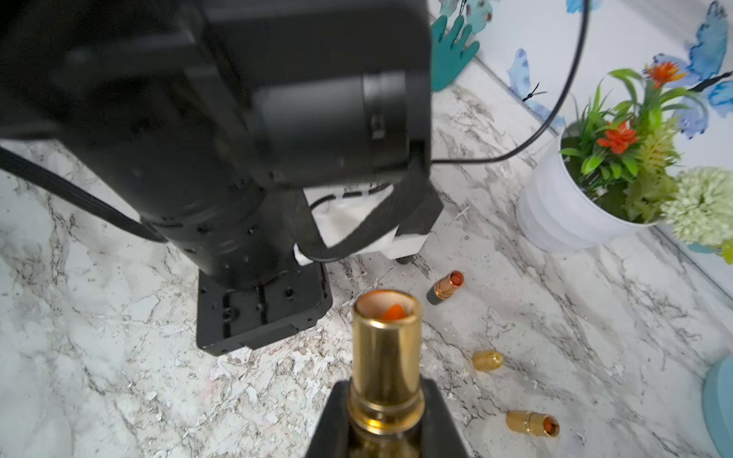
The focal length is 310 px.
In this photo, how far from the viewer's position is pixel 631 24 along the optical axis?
0.384 m

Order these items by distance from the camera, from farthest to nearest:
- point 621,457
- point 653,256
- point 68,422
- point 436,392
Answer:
point 653,256 > point 621,457 > point 68,422 > point 436,392

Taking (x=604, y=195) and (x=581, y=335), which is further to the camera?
(x=581, y=335)

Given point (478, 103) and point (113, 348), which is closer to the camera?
point (113, 348)

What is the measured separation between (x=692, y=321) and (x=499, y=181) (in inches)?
11.47

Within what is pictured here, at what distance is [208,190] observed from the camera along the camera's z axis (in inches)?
4.12

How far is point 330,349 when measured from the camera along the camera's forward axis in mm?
312

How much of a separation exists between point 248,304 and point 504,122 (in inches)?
18.57

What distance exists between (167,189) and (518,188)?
438 millimetres

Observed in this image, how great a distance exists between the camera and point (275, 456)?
0.889 feet

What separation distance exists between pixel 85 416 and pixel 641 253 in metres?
0.642

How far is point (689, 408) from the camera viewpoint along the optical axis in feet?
1.115

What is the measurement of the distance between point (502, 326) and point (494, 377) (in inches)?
2.06

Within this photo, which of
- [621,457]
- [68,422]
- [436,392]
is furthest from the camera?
[621,457]

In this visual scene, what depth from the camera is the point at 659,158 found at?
229 millimetres

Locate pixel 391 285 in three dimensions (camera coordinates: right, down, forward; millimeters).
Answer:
(29, 58, 348)

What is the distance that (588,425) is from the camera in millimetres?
318

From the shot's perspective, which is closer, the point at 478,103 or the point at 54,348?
the point at 54,348

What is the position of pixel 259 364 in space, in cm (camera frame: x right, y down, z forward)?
(-9.9, 11.8, 29.8)

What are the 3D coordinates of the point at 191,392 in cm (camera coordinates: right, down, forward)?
(-15.4, 13.4, 28.2)

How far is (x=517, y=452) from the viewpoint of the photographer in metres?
0.299

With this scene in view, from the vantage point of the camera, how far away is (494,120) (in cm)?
48.6

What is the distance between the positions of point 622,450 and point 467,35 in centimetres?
57.7
